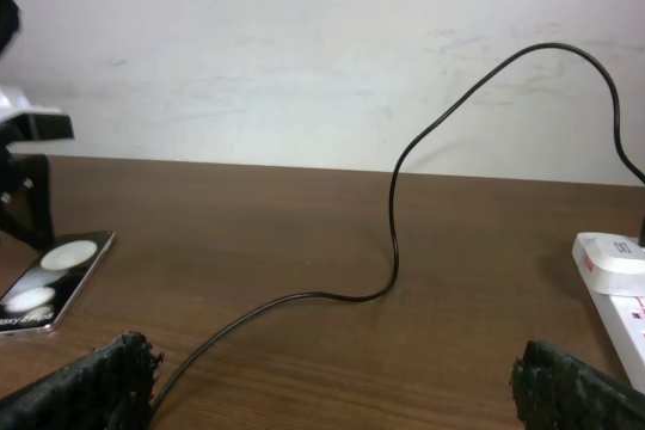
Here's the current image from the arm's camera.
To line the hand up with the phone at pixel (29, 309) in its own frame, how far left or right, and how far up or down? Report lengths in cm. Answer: 29.4cm to the left, 16.2cm down.
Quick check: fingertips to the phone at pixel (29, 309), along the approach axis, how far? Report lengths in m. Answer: 0.218m.
